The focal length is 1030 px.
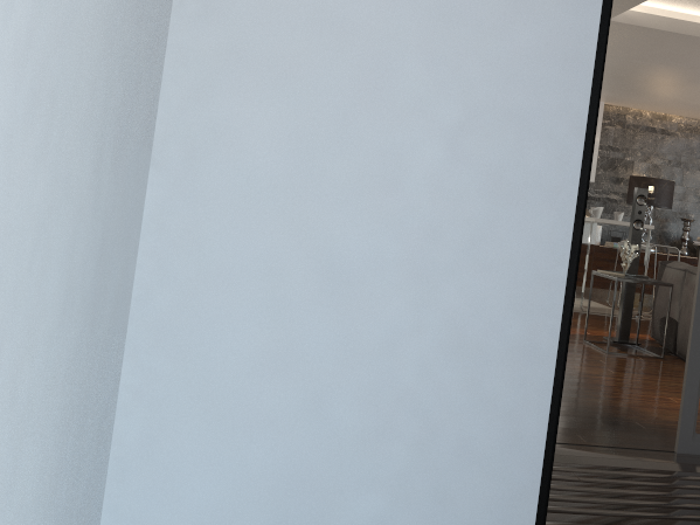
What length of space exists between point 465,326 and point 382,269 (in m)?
0.19

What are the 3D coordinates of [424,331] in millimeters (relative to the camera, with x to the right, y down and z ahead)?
(137, 127, 1905)

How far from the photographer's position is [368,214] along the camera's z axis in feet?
6.18

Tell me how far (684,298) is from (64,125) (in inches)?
269

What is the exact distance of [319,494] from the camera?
1913mm

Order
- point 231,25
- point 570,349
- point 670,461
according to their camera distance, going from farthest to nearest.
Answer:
point 570,349
point 670,461
point 231,25

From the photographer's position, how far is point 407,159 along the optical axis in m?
1.88

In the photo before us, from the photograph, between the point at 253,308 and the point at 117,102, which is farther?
the point at 253,308

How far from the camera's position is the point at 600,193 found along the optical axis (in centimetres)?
1309

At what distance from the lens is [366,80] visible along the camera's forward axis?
73.4 inches

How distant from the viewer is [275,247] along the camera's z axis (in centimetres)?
188

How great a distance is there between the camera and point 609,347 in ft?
24.0

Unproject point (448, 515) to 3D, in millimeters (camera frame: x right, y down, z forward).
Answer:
(182, 466, 1933)

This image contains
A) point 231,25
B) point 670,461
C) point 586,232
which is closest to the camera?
point 231,25

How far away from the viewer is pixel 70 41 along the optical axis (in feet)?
3.52

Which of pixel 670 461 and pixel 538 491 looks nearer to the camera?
pixel 538 491

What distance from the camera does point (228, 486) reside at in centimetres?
190

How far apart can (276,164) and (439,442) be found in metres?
0.59

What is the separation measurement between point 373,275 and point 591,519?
1.67 m

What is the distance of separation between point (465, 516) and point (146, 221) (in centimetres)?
78

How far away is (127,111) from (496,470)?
3.07 ft

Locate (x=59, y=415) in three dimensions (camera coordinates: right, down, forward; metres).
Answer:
(-0.34, 0.18, 1.33)
